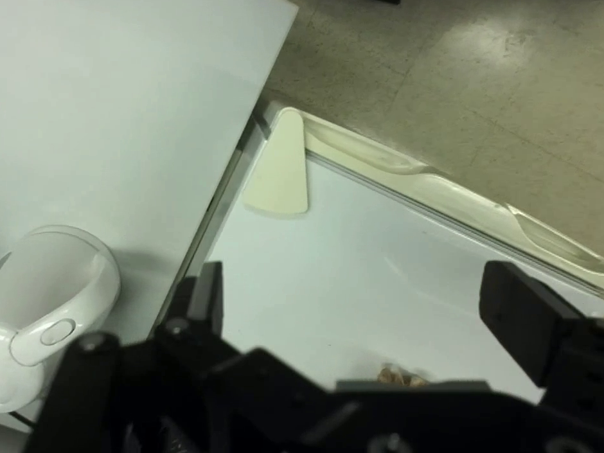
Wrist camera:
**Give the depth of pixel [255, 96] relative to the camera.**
Around 25.1 in.

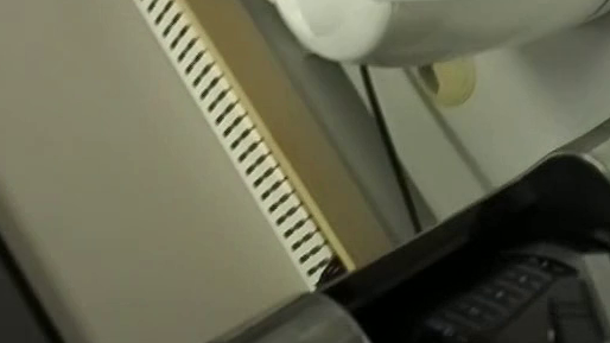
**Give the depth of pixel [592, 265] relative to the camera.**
Around 6.2 in.

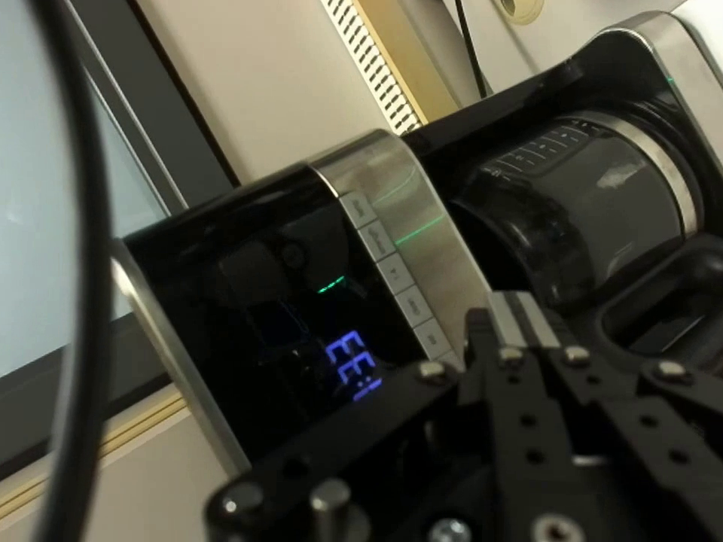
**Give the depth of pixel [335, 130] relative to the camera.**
Around 22.9 in.

